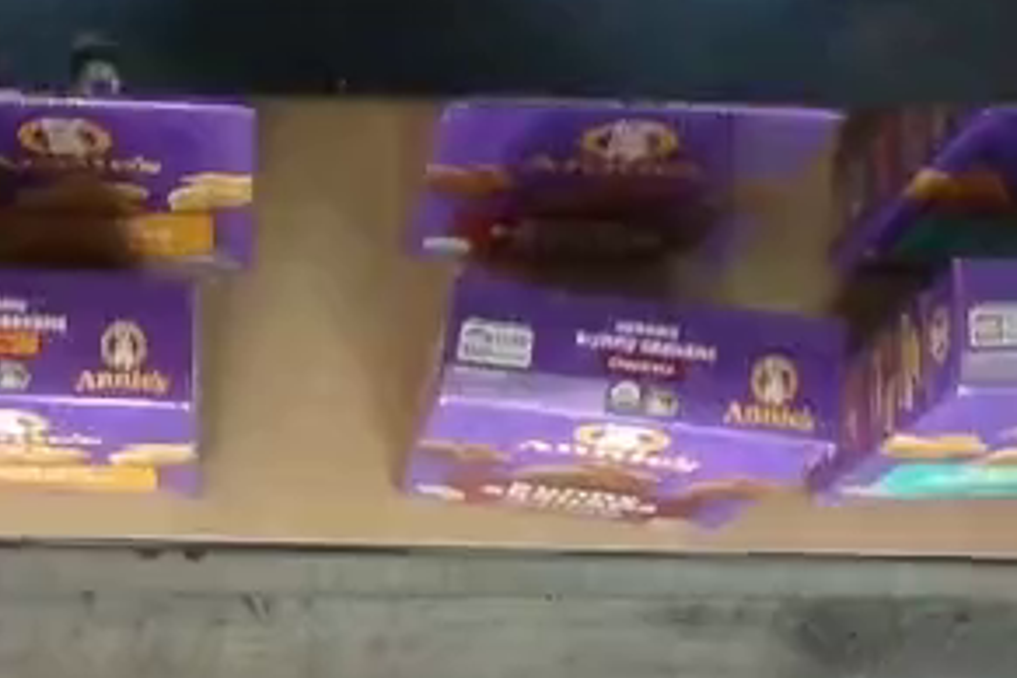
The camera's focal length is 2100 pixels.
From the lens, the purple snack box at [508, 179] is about 81.5 centimeters away.
